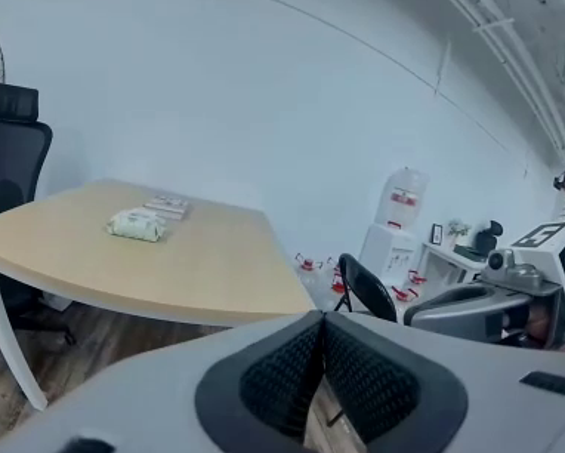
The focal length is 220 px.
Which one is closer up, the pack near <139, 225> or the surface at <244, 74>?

the pack near <139, 225>

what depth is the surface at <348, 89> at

1.35 meters

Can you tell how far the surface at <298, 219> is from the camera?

1.56 meters

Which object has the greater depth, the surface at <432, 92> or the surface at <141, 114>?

the surface at <432, 92>

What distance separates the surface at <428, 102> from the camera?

1.50 meters

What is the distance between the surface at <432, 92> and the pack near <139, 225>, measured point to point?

2.27 meters

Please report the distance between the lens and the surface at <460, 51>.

1.40 meters

